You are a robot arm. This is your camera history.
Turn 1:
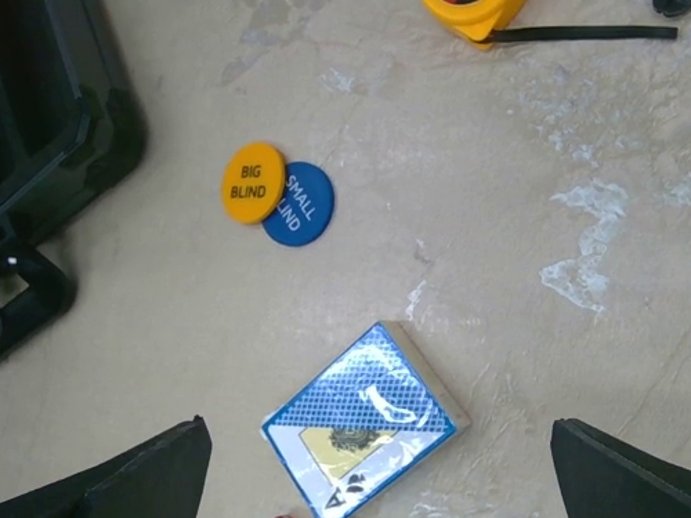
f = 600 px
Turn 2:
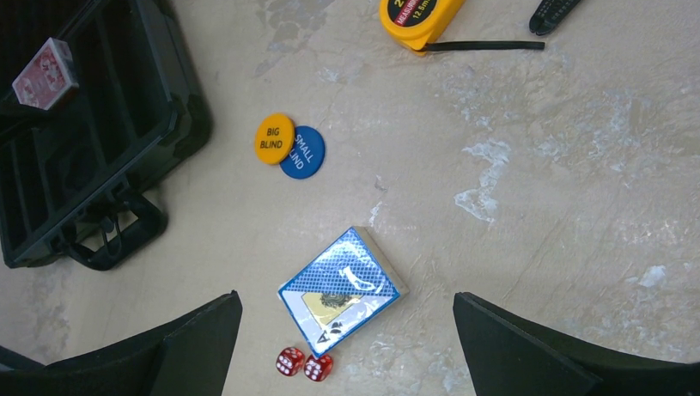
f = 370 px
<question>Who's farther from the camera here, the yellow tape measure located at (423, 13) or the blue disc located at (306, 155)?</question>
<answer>blue disc</answer>
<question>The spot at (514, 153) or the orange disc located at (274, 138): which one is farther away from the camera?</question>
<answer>orange disc located at (274, 138)</answer>
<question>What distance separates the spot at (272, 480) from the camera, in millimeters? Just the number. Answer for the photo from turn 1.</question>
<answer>340</answer>
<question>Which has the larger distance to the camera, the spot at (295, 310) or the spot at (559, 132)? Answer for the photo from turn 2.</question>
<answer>spot at (295, 310)</answer>
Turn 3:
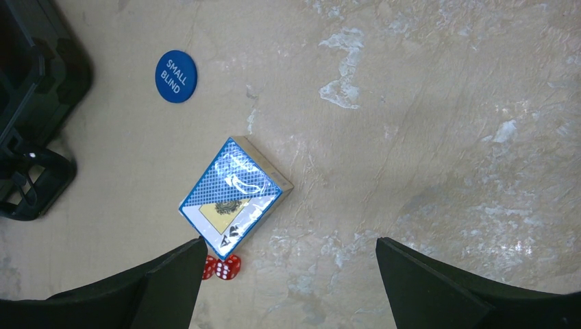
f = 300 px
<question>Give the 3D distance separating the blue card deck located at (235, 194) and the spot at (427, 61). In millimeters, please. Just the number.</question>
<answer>176</answer>
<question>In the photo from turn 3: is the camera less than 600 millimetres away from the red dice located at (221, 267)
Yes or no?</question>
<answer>yes</answer>
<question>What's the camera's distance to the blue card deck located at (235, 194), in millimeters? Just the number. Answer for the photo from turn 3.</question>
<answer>249</answer>
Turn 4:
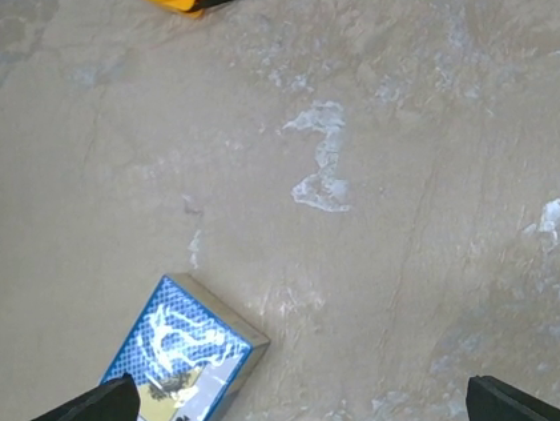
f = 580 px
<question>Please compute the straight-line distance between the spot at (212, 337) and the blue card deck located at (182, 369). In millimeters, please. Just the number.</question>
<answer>25</answer>
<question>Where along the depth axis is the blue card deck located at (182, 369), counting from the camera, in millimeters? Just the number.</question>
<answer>304</answer>
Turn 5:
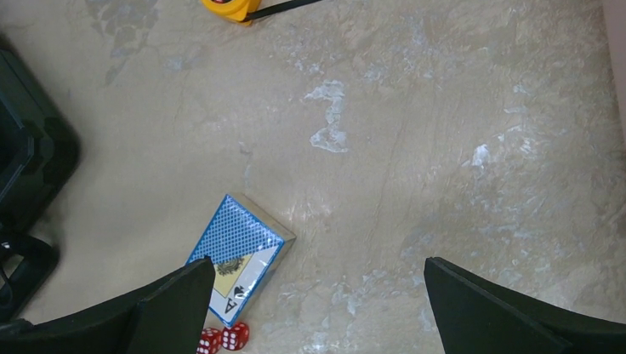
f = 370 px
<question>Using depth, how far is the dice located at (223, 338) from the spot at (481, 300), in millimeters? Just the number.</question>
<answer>268</answer>
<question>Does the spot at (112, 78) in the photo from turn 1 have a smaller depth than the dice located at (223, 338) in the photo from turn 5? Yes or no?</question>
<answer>no</answer>
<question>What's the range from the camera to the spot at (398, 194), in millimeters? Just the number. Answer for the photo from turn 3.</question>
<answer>221</answer>
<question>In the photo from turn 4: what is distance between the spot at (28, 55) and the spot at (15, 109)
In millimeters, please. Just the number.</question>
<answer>36</answer>
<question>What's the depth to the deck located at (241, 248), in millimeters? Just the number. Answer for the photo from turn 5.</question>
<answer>301</answer>
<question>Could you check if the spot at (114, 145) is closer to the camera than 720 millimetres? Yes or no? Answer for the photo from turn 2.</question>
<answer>yes</answer>
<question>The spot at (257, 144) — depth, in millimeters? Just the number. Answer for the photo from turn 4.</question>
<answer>321</answer>
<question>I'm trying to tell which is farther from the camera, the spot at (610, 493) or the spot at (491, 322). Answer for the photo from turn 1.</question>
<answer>spot at (491, 322)</answer>
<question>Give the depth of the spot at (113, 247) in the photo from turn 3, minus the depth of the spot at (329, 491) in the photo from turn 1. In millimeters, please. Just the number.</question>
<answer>52</answer>
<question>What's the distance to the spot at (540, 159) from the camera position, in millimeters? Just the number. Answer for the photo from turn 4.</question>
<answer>266</answer>
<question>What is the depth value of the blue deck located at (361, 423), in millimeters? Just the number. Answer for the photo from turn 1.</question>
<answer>293</answer>
